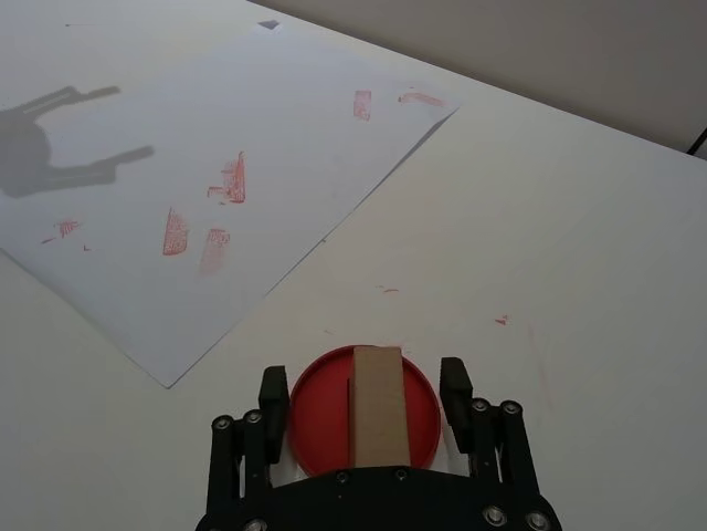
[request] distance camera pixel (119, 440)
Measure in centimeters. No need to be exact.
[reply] Estimated at 18 centimeters.
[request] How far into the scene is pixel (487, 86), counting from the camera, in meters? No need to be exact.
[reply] The depth is 0.36 meters.
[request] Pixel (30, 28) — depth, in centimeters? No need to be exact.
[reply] Roughly 37 centimeters.
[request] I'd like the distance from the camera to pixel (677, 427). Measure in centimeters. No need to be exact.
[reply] 20 centimeters from the camera.
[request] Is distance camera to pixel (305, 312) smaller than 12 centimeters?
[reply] No.
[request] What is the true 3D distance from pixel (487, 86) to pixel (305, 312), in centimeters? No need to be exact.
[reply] 26 centimeters or so.
